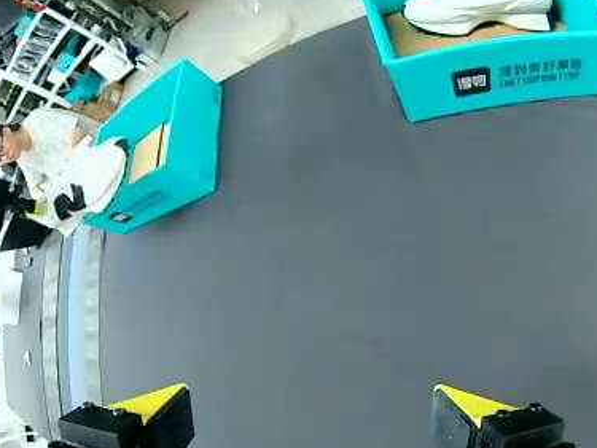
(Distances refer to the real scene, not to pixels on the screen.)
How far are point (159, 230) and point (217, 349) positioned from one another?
332 mm

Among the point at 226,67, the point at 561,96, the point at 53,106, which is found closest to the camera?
the point at 561,96

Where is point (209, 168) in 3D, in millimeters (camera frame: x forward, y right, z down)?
(675, -185, -119)

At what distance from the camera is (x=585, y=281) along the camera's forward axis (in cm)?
30.9

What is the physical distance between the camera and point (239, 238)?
0.606 metres

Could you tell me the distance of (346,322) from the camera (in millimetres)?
460

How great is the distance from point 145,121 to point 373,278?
75.7 centimetres

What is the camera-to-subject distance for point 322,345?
46.8cm

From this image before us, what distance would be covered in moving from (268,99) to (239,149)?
0.123 metres

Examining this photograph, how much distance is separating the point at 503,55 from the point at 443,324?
0.369 metres

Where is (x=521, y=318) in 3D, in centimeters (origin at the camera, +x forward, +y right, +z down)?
(34.3, 28.2, 11.0)

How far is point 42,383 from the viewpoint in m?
1.030

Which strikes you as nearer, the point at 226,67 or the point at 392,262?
the point at 392,262

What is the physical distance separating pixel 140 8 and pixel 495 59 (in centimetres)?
390.1

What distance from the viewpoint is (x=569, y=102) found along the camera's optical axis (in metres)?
0.372

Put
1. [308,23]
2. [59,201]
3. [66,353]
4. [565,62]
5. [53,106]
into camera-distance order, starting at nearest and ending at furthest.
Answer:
[565,62] → [59,201] → [66,353] → [308,23] → [53,106]

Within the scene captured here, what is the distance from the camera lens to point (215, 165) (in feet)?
2.273

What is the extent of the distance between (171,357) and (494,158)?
2.271ft

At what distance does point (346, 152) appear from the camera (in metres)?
0.543

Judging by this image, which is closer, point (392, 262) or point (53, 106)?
point (392, 262)

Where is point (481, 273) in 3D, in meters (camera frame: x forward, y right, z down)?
(0.386, 0.238, 0.058)

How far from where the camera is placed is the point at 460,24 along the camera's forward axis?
0.472 metres

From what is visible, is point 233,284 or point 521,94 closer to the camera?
point 521,94
